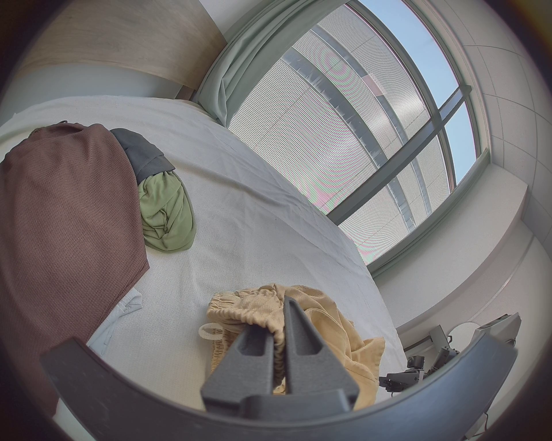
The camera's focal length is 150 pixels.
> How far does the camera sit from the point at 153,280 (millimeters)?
144 mm
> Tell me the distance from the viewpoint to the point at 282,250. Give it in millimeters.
400 mm
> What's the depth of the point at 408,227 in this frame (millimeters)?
1496 mm
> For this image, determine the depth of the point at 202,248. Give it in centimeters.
23.2 cm
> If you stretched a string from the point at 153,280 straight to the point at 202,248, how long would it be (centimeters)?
9.6 cm
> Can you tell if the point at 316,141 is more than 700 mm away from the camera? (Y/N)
Y
